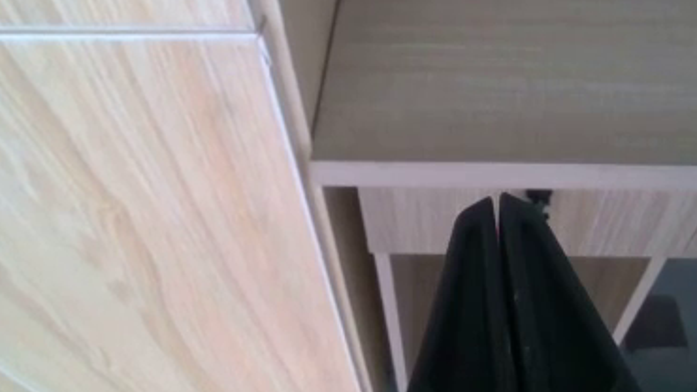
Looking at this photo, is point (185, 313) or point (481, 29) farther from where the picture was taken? point (185, 313)
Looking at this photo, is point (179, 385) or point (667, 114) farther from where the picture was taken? point (179, 385)
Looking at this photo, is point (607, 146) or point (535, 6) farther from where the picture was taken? point (535, 6)
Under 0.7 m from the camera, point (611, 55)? yep
